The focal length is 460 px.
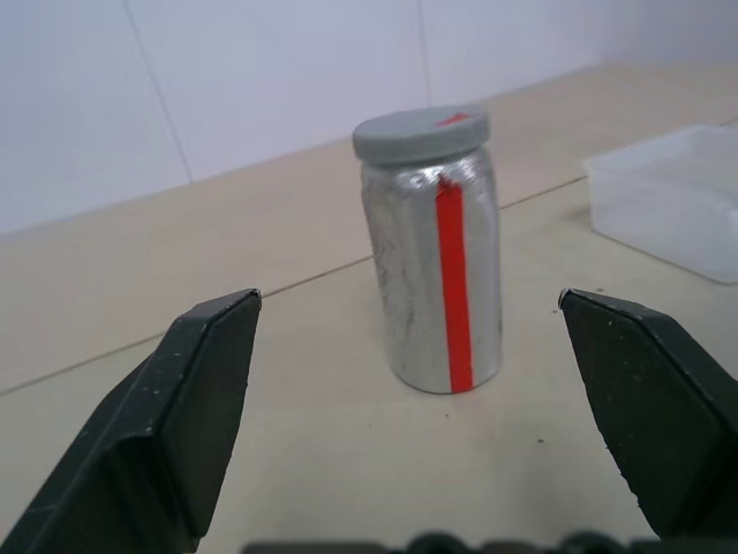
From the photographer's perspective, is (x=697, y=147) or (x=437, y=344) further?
(x=697, y=147)

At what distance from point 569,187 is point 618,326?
12.59 inches

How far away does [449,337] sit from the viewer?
180 mm

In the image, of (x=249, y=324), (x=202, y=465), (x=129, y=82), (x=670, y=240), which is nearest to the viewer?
(x=202, y=465)

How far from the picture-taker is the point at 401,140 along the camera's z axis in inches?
5.79

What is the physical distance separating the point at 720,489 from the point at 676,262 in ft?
0.723

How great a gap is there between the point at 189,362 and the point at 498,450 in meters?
0.132

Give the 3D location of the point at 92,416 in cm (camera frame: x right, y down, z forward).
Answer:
(-3.9, 1.9, 6.2)

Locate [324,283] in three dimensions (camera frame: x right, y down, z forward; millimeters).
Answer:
(-31, 4, 302)

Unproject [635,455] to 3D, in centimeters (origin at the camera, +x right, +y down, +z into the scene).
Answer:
(4.5, 3.0, 7.6)

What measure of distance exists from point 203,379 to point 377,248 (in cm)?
11.5

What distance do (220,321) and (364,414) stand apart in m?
0.127

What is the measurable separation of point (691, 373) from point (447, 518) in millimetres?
103

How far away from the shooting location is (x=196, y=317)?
0.078 metres

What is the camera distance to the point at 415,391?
7.86 inches

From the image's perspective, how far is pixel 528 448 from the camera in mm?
162

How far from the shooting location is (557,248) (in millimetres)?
286

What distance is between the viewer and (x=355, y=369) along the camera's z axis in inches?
8.65

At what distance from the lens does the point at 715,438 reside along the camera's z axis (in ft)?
0.198

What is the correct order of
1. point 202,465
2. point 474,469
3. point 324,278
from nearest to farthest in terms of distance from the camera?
point 202,465 → point 474,469 → point 324,278

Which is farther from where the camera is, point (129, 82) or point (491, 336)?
point (129, 82)

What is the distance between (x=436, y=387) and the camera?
0.194 meters

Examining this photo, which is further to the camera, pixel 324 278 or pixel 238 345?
pixel 324 278
